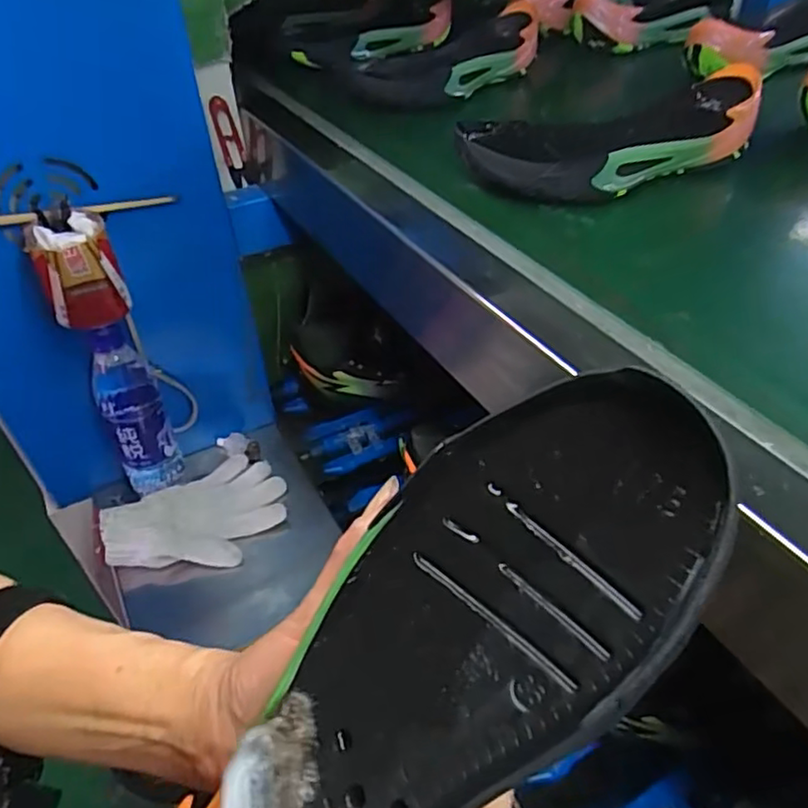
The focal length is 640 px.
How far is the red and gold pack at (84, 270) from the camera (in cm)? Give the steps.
Endpoints: (70, 209), (112, 324)
Real span ≈ 11.1 cm
Span in the image = √((112 - 70)² + (324 - 209)²) = 122 px
Depth = focal length × real span / span in the image = 640 × 11.1 / 122 = 58.2 cm
